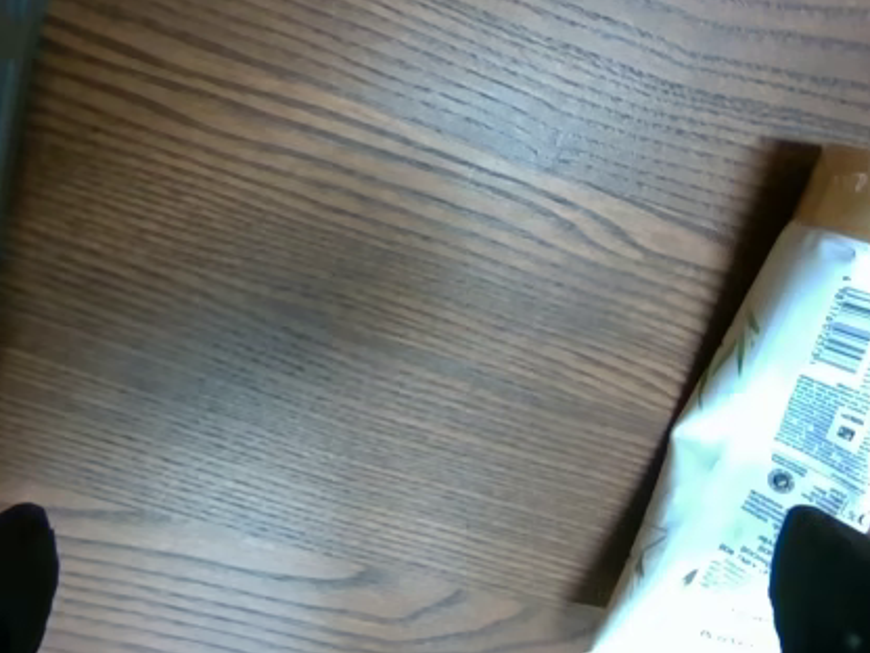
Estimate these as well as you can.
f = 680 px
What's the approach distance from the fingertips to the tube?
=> Approximately 4.9 inches.
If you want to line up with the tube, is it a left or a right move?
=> Right!
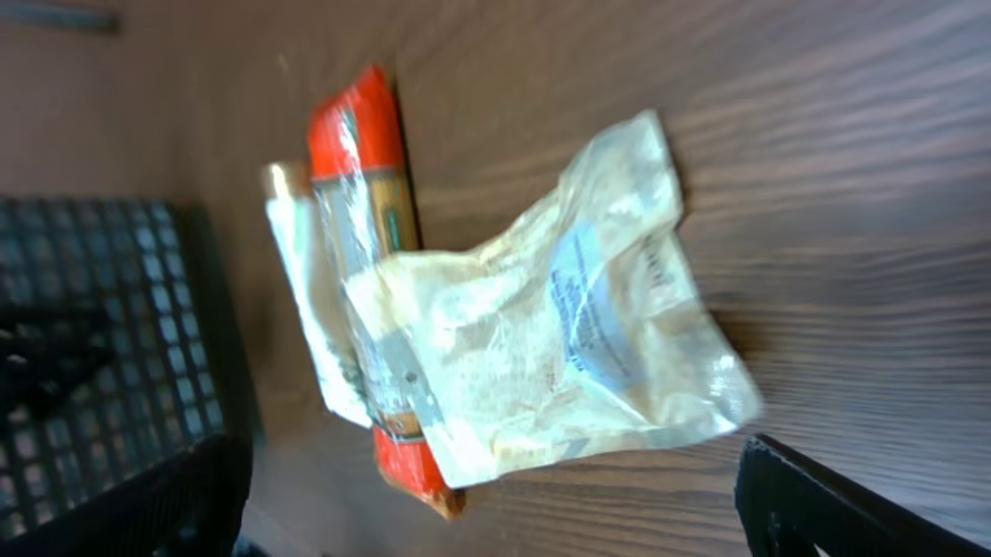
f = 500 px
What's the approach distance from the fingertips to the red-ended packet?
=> Approximately 10.1 inches.
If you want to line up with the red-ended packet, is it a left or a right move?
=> Left!
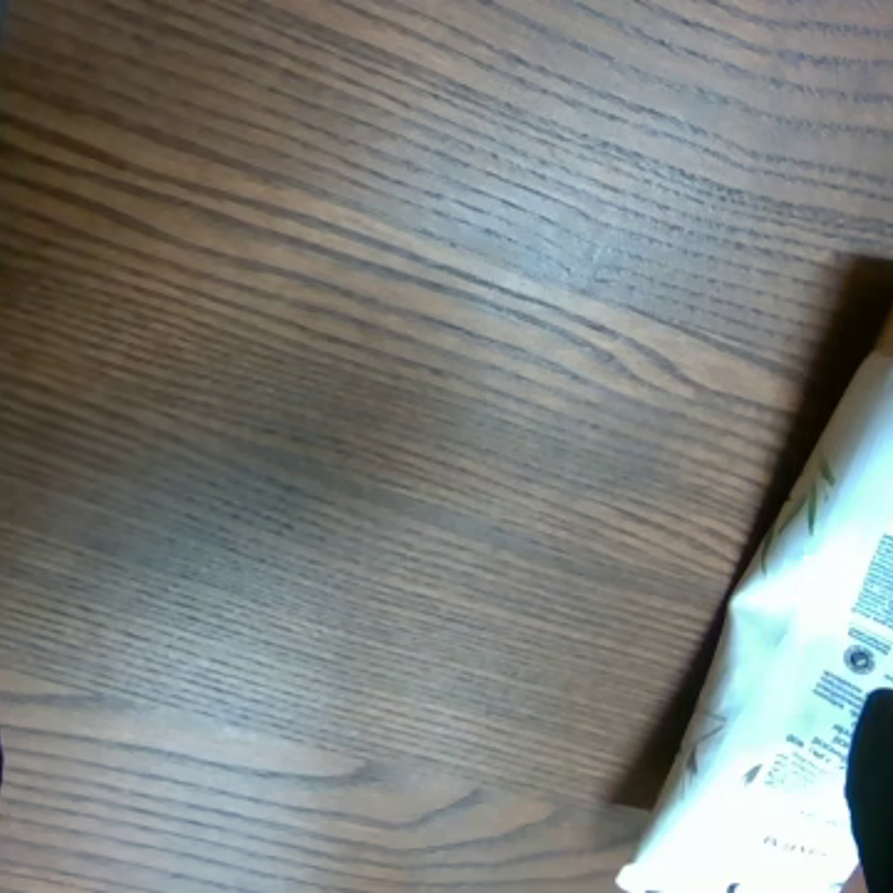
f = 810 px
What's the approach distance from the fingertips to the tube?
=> Approximately 4.8 inches.
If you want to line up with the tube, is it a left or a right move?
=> Right!
